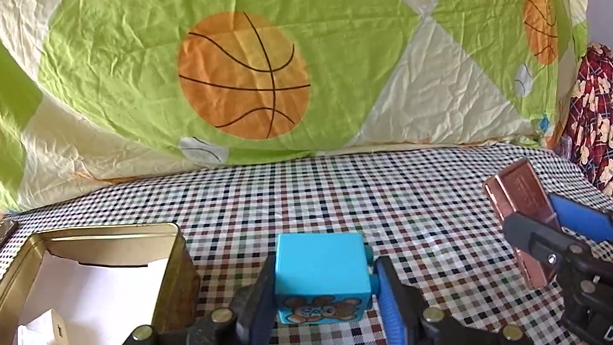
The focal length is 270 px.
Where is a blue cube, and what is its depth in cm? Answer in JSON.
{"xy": [323, 284], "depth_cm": 10.1}
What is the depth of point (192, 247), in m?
0.231
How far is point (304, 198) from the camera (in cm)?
30.0
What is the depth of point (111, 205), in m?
0.283
